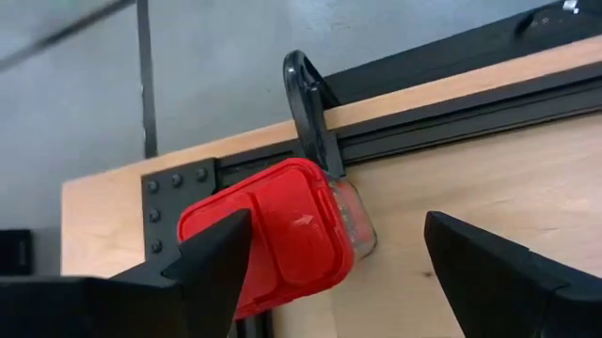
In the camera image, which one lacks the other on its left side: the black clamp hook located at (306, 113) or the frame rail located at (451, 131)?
The black clamp hook.

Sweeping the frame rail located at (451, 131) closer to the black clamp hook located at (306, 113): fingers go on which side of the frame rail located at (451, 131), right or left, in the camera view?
Right.

